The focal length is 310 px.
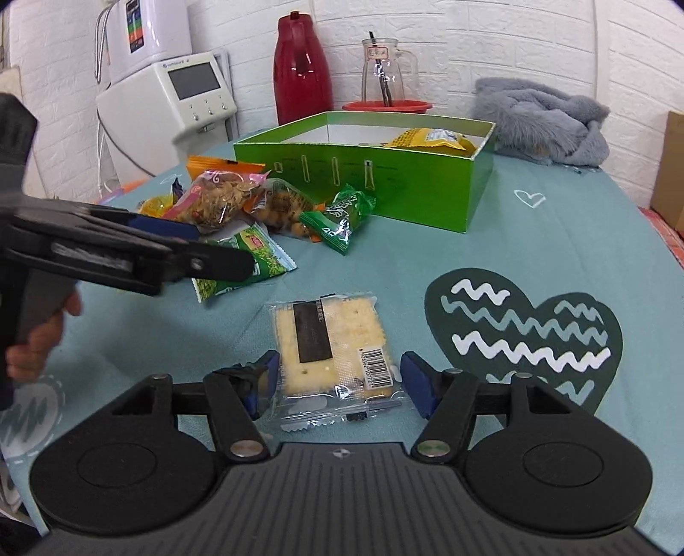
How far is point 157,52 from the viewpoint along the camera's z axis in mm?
579

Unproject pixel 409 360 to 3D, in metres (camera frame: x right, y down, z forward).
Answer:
(0.025, 0.031, 0.116)

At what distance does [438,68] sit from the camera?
580 millimetres

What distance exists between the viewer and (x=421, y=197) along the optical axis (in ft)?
0.89

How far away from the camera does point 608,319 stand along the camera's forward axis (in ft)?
0.55

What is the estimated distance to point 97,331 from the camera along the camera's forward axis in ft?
0.68

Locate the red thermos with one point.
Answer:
(302, 69)

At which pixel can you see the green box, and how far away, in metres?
[359,180], 0.293 metres

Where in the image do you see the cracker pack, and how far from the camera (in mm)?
(331, 342), 143 mm

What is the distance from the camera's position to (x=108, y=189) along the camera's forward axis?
886 millimetres

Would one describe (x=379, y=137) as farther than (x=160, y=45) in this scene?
No

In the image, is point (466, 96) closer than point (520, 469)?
No

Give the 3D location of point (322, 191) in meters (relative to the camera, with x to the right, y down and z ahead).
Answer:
(-0.021, -0.090, 0.323)

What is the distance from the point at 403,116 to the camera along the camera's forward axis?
16.71 inches

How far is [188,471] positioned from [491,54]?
78.0 centimetres

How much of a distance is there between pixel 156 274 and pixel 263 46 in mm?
855

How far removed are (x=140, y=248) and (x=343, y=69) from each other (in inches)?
29.48

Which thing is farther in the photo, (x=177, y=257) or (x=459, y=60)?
(x=459, y=60)

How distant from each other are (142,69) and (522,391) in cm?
100.7

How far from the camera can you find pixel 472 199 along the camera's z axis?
264mm
